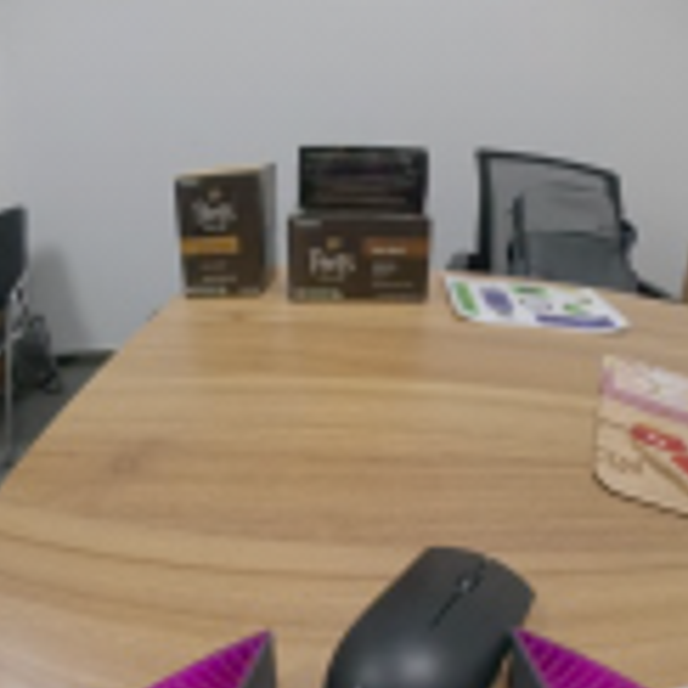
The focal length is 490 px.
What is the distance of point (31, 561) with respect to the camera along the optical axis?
0.717 ft

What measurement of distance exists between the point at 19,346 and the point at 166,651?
214.2 cm

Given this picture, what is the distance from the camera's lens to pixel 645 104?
54.07 inches

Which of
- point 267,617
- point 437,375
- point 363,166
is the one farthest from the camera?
point 363,166

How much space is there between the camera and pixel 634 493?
0.831 feet

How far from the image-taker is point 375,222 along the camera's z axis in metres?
0.50

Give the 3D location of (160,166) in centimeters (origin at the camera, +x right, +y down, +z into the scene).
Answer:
(-68.7, -69.6, 167.9)

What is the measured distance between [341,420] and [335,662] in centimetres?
19.2

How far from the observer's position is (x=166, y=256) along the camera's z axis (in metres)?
1.83

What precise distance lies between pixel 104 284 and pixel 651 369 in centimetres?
199.0

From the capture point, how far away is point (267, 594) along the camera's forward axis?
20.6 cm

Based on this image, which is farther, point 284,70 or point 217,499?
point 284,70

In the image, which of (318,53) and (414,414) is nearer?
(414,414)

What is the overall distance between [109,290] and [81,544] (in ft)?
6.21

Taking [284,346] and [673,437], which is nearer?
[673,437]

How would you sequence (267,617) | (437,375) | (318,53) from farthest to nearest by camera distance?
(318,53) → (437,375) → (267,617)

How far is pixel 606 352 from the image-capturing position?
433mm

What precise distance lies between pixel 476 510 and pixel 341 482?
7.9 cm

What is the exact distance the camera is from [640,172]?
1486mm

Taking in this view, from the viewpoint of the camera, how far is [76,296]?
1917mm

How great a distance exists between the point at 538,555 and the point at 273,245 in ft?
1.53

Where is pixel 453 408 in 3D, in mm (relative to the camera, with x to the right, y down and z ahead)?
(78, 45, 343)

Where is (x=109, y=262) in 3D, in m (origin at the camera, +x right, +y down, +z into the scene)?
(-0.954, -0.378, 1.848)
